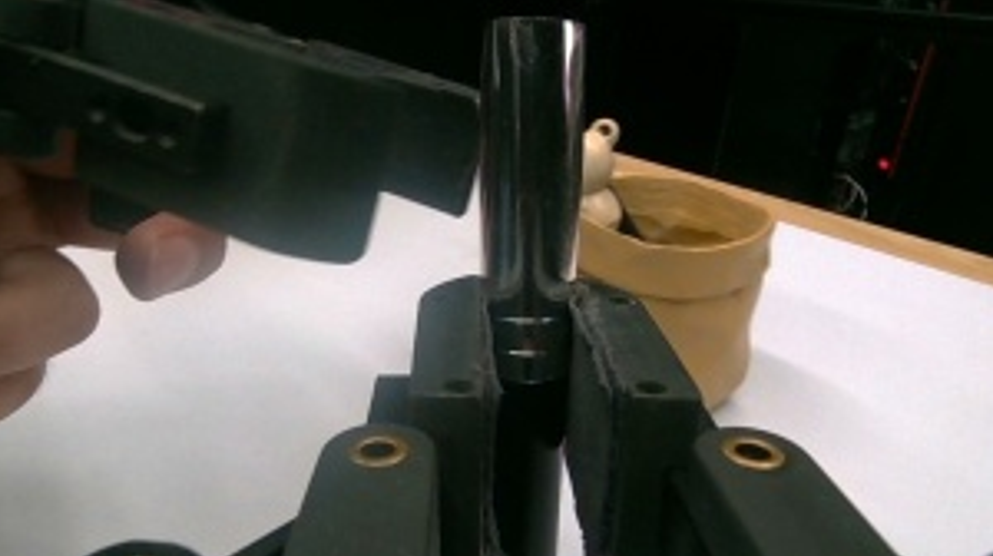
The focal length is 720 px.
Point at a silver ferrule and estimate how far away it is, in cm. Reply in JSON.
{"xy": [534, 51], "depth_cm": 7.7}
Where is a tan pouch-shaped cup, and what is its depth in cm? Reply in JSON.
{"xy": [693, 266], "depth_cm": 23.4}
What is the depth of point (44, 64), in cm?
8.7
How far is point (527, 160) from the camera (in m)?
0.080
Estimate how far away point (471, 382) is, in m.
0.074
